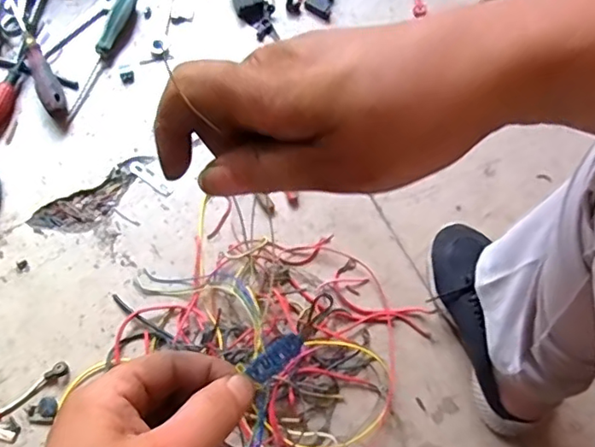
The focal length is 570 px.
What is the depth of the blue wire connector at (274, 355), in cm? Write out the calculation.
Edges: (252, 380), (298, 333)
Physical size ≈ 3.0 cm
Size in pixels = √((298 − 252)² + (380 − 333)²) = 66 px
Distance = focal length × physical size / size in pixels = 570 × 3.0 / 66 = 25.9 cm
